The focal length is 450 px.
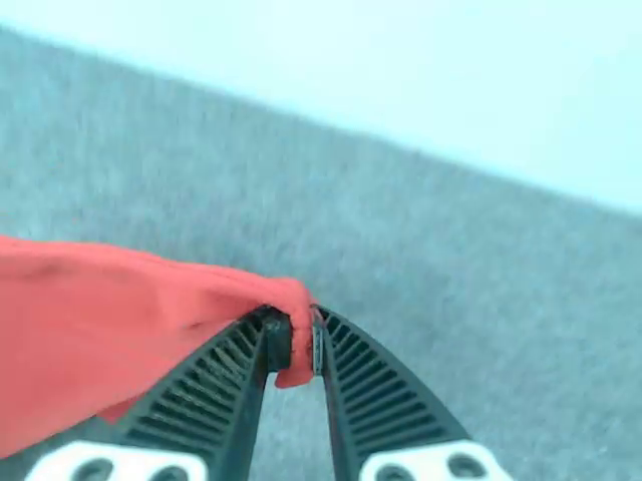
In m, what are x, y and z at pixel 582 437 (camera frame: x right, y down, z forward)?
(0.233, 0.182, 0.420)

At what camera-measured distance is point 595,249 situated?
530 millimetres

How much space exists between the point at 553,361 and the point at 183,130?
1.437 ft

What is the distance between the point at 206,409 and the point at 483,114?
0.452 meters

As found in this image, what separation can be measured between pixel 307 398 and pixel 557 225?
1.167 feet

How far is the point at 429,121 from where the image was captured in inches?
19.21

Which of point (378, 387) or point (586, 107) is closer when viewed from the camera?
point (378, 387)

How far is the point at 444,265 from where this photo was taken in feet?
1.538

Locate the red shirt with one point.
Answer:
(110,331)

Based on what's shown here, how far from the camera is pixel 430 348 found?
0.424 m

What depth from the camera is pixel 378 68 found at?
441 millimetres

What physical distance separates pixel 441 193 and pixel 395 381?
43.3 cm

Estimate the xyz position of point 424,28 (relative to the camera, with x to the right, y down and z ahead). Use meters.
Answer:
(0.083, -0.187, 0.398)

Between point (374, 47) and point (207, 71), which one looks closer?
point (374, 47)

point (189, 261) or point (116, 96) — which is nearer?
point (189, 261)

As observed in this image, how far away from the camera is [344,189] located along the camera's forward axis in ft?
1.574

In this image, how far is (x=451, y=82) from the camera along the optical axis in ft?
1.450

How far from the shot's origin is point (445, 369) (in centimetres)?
41.8
